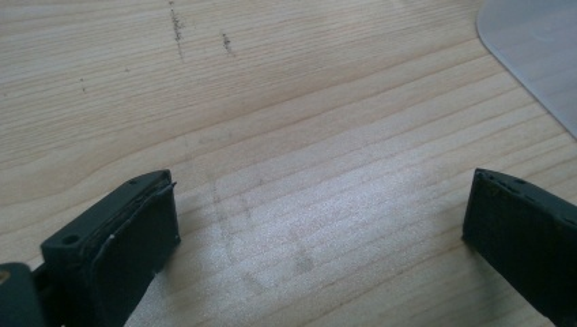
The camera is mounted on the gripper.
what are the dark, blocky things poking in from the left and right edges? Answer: they're the fingers of the gripper the camera is mounted on.
Is pixel (34,55) further away from the camera than pixel (332,147)? Return a boolean. Answer: True
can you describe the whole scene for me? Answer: the view looks down at a pale wooden surface with visible grain, a few dark scuff marks near the top and some faint smudges lower down. two dark gripper fingers come in from the lower left and right with nothing held between them. a smooth, greyish, round-cornered object is partly visible at the top right.
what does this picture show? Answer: it's a close-up of a light wood-grain surface with a dark gripper finger on each side and part of a smooth greyish object in the top right corner.
Does the point at (538,55) appear closer to the camera than pixel (187,286) in this picture? Return a boolean. Answer: False
